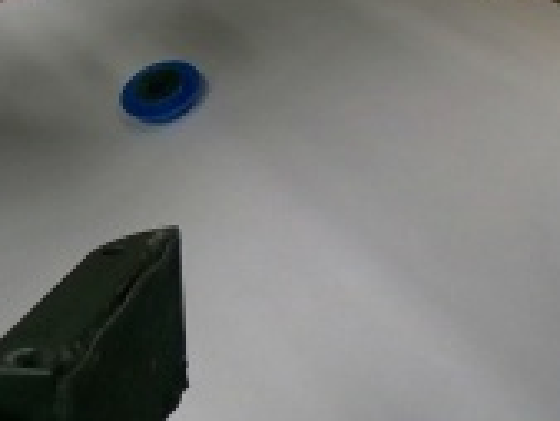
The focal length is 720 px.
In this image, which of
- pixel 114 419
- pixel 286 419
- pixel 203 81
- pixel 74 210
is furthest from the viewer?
pixel 203 81

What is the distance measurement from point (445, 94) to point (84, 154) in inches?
4.96

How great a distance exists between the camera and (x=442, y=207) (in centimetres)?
20.8

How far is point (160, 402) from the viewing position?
0.304 ft

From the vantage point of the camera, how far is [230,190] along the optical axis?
232 mm

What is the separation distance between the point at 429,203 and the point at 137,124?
111 millimetres

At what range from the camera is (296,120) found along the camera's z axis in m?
0.24

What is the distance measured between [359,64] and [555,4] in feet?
0.24

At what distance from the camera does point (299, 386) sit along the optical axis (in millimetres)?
185

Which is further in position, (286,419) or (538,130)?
(538,130)

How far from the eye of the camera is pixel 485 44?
0.24 metres

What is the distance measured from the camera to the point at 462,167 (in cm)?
21.5

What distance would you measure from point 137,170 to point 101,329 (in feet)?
0.58

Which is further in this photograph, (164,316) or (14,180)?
(14,180)

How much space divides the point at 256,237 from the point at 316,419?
0.201 ft

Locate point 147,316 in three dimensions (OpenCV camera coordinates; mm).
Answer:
(-16, 13, 88)

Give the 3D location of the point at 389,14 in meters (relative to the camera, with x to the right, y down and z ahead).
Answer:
(0.041, -0.073, 0.267)

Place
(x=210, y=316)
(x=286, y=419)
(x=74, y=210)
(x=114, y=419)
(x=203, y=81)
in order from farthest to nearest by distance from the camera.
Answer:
(x=203, y=81) > (x=74, y=210) > (x=210, y=316) > (x=286, y=419) > (x=114, y=419)

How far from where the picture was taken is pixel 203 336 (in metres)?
0.20

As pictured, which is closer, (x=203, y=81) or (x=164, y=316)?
(x=164, y=316)

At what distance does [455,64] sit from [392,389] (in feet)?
0.39

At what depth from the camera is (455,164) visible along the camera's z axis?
8.52 inches

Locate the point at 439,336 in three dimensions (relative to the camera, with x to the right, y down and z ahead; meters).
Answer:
(0.041, 0.033, 0.183)
